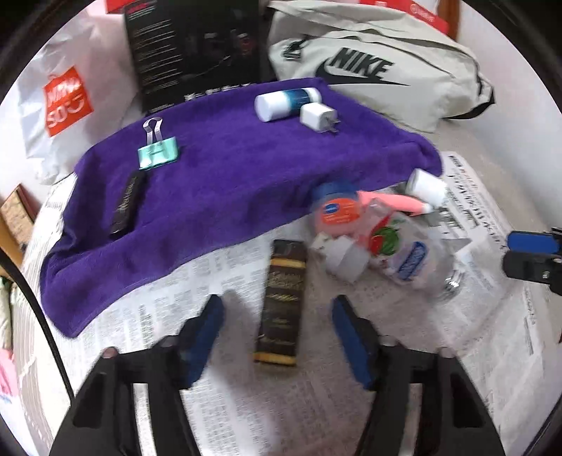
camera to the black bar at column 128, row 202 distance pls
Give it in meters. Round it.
I'd say 0.15 meters.

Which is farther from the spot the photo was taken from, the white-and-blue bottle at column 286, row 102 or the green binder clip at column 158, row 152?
The white-and-blue bottle is further.

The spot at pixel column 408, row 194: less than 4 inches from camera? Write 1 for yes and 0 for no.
0

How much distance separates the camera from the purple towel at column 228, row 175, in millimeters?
180 millimeters from the camera.

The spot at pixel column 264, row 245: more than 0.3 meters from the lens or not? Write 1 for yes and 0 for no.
0

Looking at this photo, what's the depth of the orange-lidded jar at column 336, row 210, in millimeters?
Roughly 135 millimeters.

